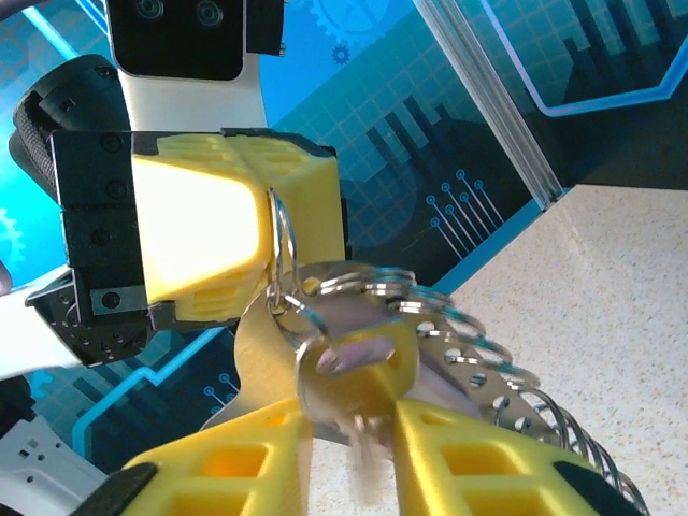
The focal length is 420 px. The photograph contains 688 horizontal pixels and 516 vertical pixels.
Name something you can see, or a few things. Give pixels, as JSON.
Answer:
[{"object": "keyring", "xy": [360, 286]}, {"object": "spring-like metal chain", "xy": [550, 412]}]

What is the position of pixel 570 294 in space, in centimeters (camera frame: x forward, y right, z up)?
(55.2, 29.7, -4.2)

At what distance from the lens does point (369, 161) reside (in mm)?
741

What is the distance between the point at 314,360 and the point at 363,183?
0.685 metres

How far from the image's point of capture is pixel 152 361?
2.385 feet

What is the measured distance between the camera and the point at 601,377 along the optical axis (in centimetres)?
43.3

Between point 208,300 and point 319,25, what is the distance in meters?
0.699

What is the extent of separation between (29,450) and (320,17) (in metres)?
0.686

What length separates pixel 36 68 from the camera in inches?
23.60

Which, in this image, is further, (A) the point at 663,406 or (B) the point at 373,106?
(B) the point at 373,106

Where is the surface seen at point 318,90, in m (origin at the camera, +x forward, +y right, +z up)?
(0.697, -0.045, 0.285)

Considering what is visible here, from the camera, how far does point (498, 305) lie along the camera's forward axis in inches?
24.75

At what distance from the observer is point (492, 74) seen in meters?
0.723

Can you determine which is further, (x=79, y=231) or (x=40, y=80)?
(x=40, y=80)

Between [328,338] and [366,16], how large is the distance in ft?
2.423

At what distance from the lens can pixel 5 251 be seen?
0.641m

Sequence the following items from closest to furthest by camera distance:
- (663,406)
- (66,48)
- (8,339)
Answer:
(8,339), (663,406), (66,48)

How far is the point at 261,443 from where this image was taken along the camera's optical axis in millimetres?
71
